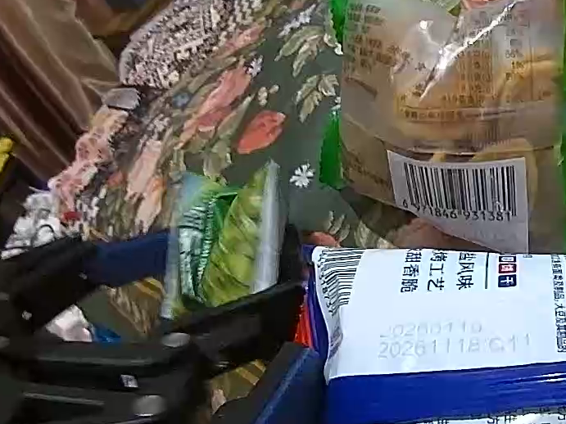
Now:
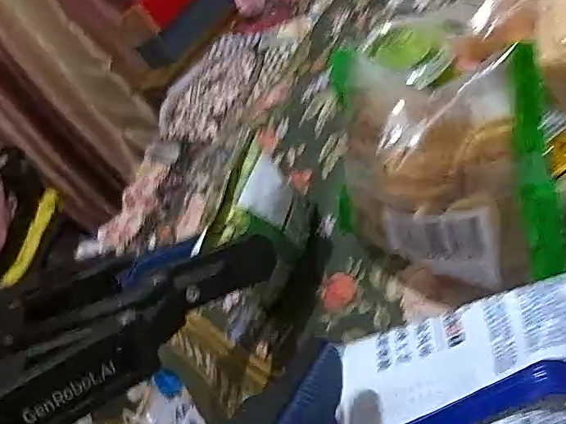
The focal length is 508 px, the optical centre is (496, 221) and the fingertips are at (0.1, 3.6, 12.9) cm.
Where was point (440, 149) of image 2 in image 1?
[472, 80]
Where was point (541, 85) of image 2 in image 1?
out of view
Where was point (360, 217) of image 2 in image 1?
[351, 163]
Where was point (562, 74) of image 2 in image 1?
out of view
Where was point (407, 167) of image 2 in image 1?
[430, 98]
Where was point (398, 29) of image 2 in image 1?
out of view
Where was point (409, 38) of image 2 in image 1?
out of view
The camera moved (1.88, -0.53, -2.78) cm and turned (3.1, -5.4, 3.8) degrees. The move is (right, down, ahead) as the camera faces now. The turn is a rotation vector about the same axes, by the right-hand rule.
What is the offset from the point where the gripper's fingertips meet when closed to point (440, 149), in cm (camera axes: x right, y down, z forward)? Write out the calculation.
Same point in image 1: (472, 80)
Lens distortion: small
Without the rotation = (472, 80) rotated by (-3.1, 5.4, -3.8) degrees = (512, 110)
Disparity in x = 512 − 440 = 72 px
Pixels from centre = 512 − 496 = 16 px
Depth = (focal length × move right − pixels from centre × move ahead) / disparity = (508 × 1.88 − 16 × (-2.78)) / 72 = (955.04 − (-44.48)) / 72 = 999.52 / 72 = 13.9 cm
Right of the camera = (x − centre x) × depth / focal length = (440 − 496) × 13.9 / 508 = -1.5 cm
Down from the camera = (y − centre y) × depth / focal length = (149 − 221) × 13.9 / 508 = -2.0 cm
Offset = (right, down, depth) − fingertips = (-1.5, -2.0, 13.9) − (0.1, 3.6, 12.9) = (-1.6, -5.6, 1.0) cm
Would closing now pinch that exact spot? no
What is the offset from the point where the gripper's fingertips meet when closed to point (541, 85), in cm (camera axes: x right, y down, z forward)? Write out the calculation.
Same point in image 1: out of view, so can't triangulate
Depth ≈ 14.0 cm
Right of the camera ≈ 1.3 cm
Down from the camera ≈ -3.9 cm
Offset = (right, down, depth) − fingertips = (1.3, -3.9, 14.0) − (0.1, 3.6, 12.9) = (1.2, -7.5, 1.1) cm
Would closing now pinch that exact spot? no
